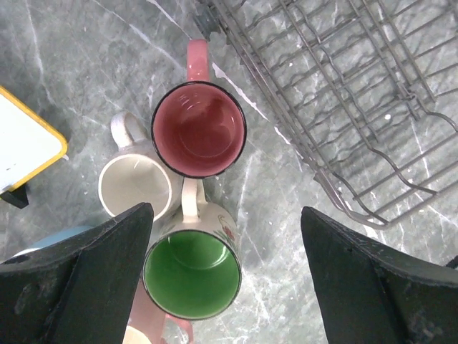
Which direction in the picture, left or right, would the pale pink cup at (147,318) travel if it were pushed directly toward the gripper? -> right
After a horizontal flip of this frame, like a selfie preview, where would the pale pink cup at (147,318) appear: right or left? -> right
